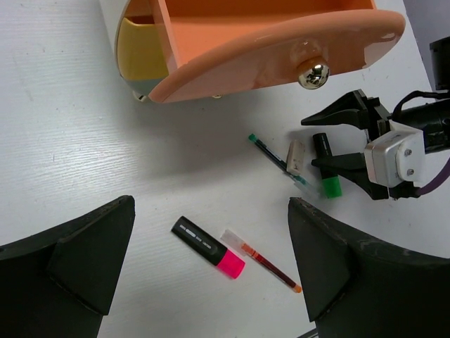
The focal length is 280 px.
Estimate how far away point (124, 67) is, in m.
0.24
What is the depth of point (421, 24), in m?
0.60
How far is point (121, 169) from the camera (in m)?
0.34
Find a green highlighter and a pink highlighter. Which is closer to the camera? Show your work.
Green highlighter: at (330, 179), depth ≈ 42.9 cm
Pink highlighter: at (195, 237), depth ≈ 34.4 cm
Comparison: 34.4 < 42.9
Closer: pink highlighter
